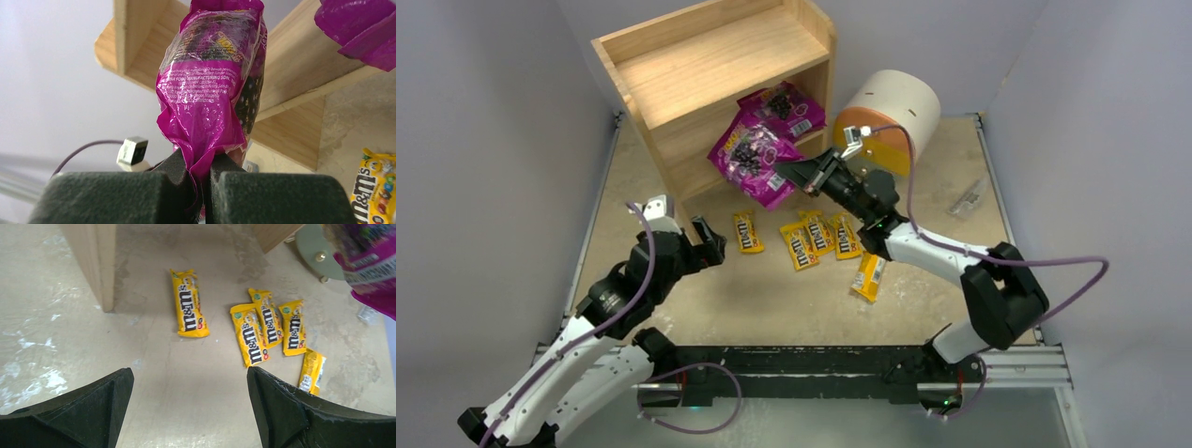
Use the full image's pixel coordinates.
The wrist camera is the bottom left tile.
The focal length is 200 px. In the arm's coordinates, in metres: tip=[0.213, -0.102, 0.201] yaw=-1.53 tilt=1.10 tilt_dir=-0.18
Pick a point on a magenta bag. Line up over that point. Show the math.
Magenta bag: pixel (373, 270)
Going straight down, the gripper lands at: (147, 377)
Gap right in the picture ≈ 0.097 m
Gap up in the picture ≈ 0.063 m
Picture right, in the arm's axes = (cos(yaw), sin(yaw)) = (cos(-1.53), sin(-1.53)) = (0.041, -0.999)
Picture up, in the arm's axes = (-sin(yaw), cos(yaw)) = (0.999, 0.041)
Move = gap right × picture right + gap up × picture up = 0.097 × (0.041, -0.999) + 0.063 × (0.999, 0.041) = (0.067, -0.094) m
New position = tip + move = (0.213, -0.102) + (0.067, -0.094) = (0.280, -0.196) m
Length of the move = √(0.067² + (-0.094)²) = 0.115 m
Lined up before the move (within 0.02 m)? 0.115 ≥ 0.02, so no
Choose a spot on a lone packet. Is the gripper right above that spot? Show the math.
Lone packet: pixel (189, 303)
Going straight down, the gripper lands at: (147, 377)
Gap right in the picture ≈ 0.057 m
Gap up in the picture ≈ 0.125 m
Picture right, in the arm's axes = (cos(yaw), sin(yaw)) = (cos(-1.53), sin(-1.53)) = (0.041, -0.999)
Picture up, in the arm's axes = (-sin(yaw), cos(yaw)) = (0.999, 0.041)
Move = gap right × picture right + gap up × picture up = 0.057 × (0.041, -0.999) + 0.125 × (0.999, 0.041) = (0.127, -0.052) m
New position = tip + move = (0.213, -0.102) + (0.127, -0.052) = (0.340, -0.154) m
Length of the move = √(0.127² + (-0.052)²) = 0.137 m
Lined up (within 0.02 m)? 0.137 ≥ 0.02, so no
